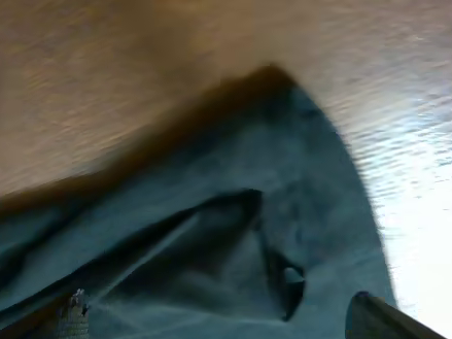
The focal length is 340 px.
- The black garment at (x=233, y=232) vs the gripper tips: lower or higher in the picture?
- Higher.
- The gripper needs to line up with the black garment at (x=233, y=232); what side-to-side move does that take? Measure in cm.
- Right: 0.7 cm.
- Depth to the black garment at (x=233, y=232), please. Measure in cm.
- About 16.4 cm.
